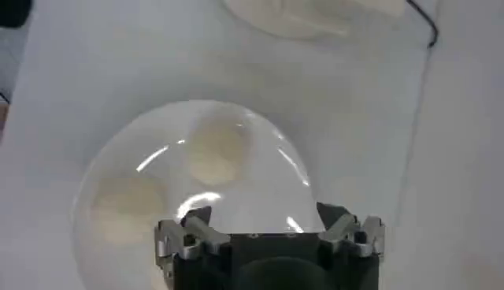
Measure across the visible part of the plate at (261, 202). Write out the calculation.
Real span: about 28.9 cm
Opposite edges: (73, 230), (294, 148)
Span in pixels = sqrt((294 - 73)^2 + (230 - 148)^2) = 236 px
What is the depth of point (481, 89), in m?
0.385
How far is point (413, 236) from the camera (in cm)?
43.1
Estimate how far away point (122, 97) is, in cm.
31.9
